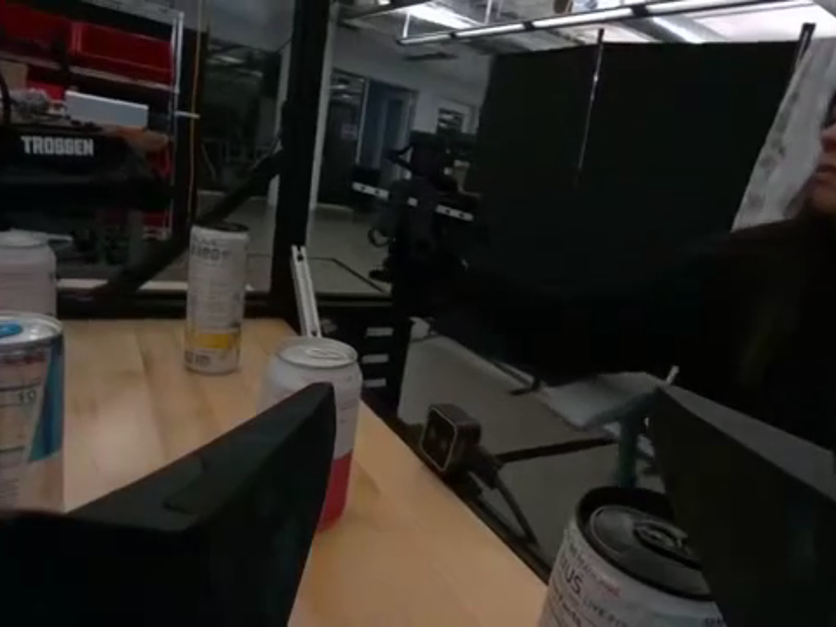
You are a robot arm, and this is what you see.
<question>Still short of the Spindrift can @ (x=0, y=347) after the jaws advance 90 millimeters straight ahead?
A: No
B: Yes</question>
<answer>B</answer>
<question>distance left right from fingers to the Spindrift can @ (x=0, y=347)?
A: 240 millimeters left
B: 240 millimeters right</question>
<answer>A</answer>
